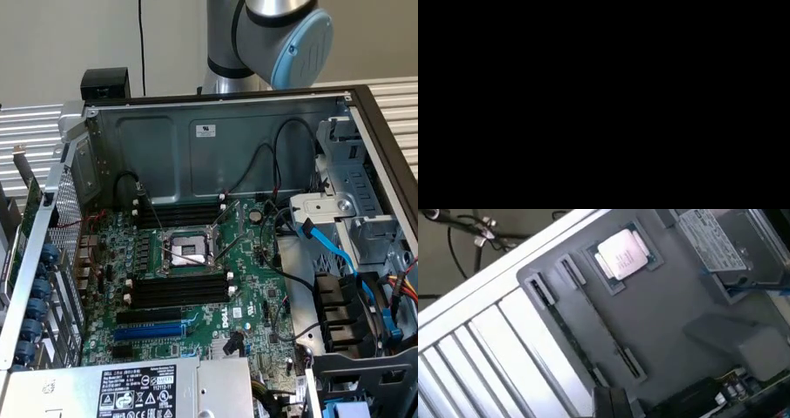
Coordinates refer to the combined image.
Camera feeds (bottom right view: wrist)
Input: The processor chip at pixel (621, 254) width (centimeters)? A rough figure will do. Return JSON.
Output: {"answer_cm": 5}
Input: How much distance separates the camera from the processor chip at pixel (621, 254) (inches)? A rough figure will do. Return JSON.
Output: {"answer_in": 14}
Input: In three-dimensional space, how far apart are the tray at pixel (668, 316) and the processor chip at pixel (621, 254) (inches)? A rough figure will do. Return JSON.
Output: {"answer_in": 3}
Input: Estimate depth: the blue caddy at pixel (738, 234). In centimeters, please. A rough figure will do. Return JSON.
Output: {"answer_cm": 24}
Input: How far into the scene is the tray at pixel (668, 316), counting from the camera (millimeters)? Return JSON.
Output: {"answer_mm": 358}
